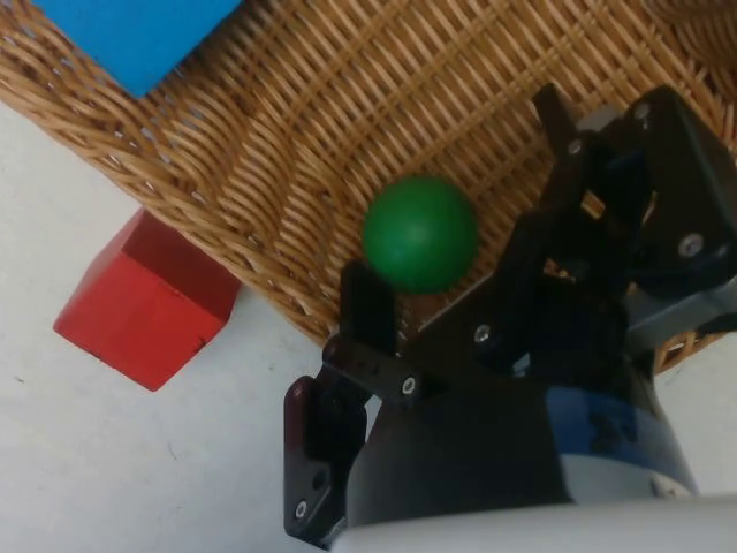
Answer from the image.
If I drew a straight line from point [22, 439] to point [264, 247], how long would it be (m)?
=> Best guess: 0.216 m.
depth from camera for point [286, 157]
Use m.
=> It's about 0.267 m away.
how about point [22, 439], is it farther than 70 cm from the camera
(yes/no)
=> no
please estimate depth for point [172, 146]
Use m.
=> 0.234 m, roughly.
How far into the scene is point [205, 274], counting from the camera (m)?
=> 0.283 m, roughly.
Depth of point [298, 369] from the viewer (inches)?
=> Depth: 13.7 in.
